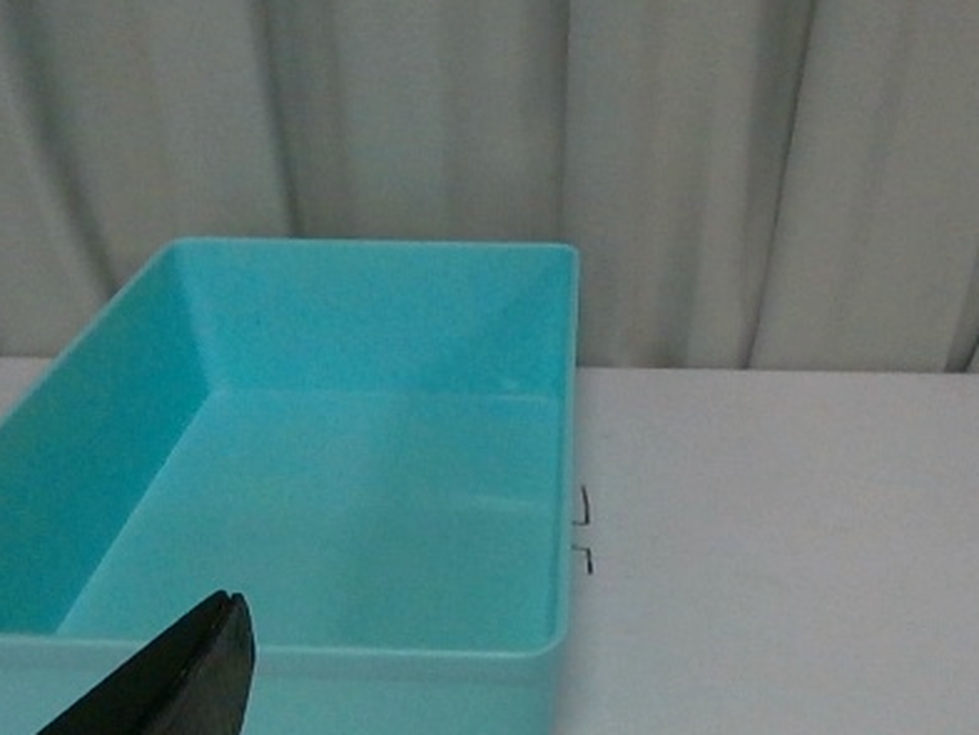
| fingertip-to-teal bin at (352, 494) lateral offset | Left: 0.112 meters |
| jaw tips to the teal bin at (352, 494) forward along the approach axis | 0.354 meters |
